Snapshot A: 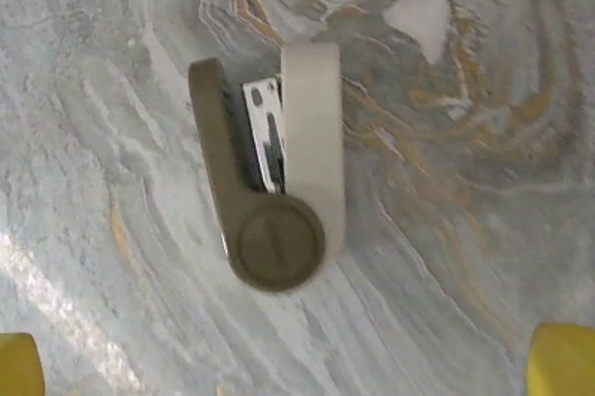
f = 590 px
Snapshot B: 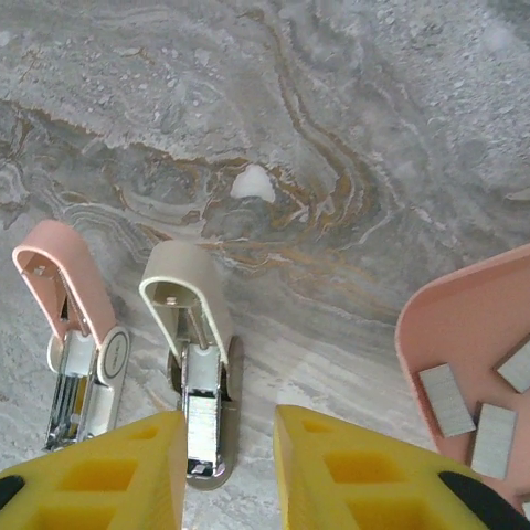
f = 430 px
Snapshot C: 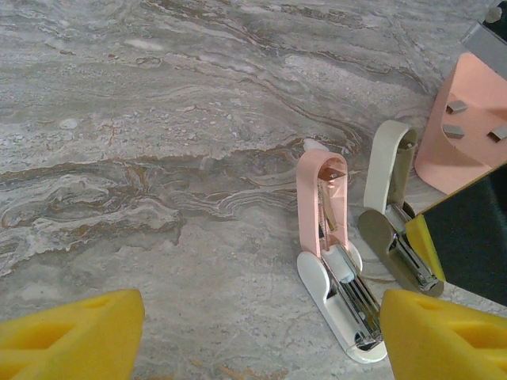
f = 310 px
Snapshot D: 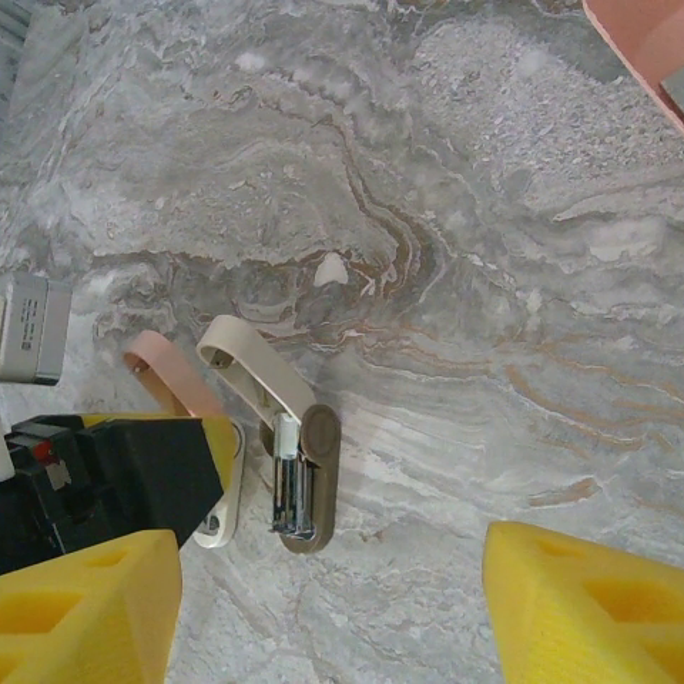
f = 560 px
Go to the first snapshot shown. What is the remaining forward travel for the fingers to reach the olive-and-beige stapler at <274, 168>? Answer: The fingertips would come level with the olive-and-beige stapler at <274, 168> after a forward move of 7.1 centimetres.
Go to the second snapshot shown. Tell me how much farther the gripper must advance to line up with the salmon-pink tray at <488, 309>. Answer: The forward offset of the salmon-pink tray at <488, 309> from the gripper's fingertips along the tool axis is 8.0 centimetres.
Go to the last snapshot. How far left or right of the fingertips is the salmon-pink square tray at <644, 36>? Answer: The off-center distance of the salmon-pink square tray at <644, 36> from the gripper centerline is 11.7 centimetres to the right.
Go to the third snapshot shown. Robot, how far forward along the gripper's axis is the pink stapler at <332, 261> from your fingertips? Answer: Along where the gripper points, the separation between its tips and the pink stapler at <332, 261> is 6.9 centimetres.
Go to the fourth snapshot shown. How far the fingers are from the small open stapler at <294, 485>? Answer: The distance from the fingertips to the small open stapler at <294, 485> is 15.2 centimetres.
